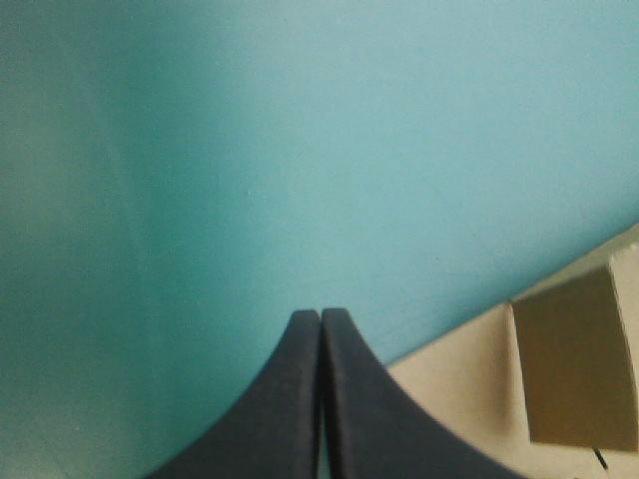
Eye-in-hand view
Seen from the camera, which is farther off, the surface at 338,423 or the surface at 240,109?

The surface at 240,109.

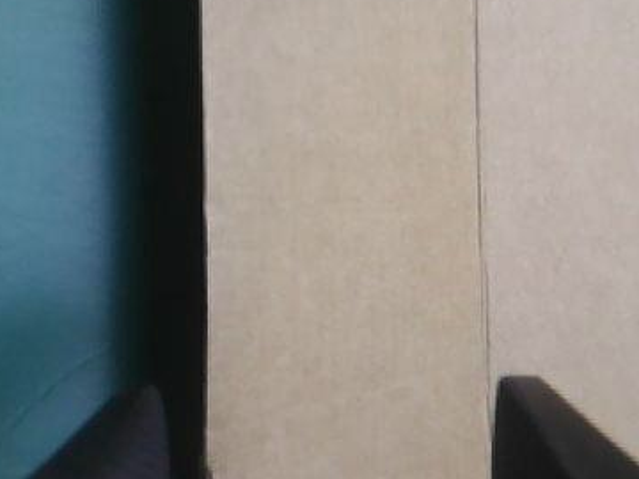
Seen from the camera, which is farther off, the surface at 71,297 or the surface at 444,460?

The surface at 444,460.

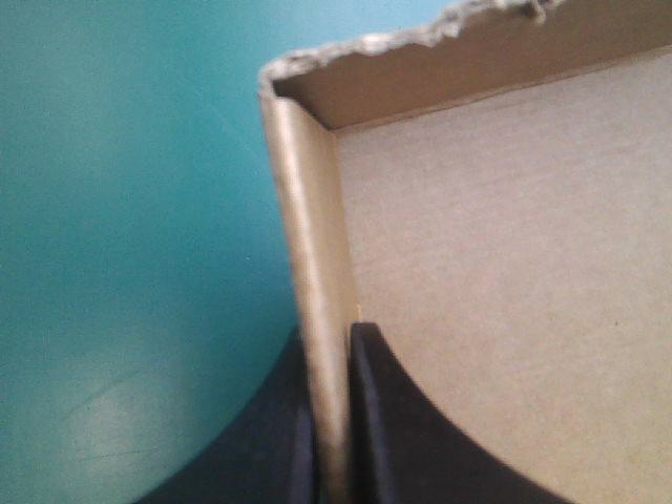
Seen from the camera, which is farther off, the surface at 319,377 or the surface at 191,38?

The surface at 191,38.

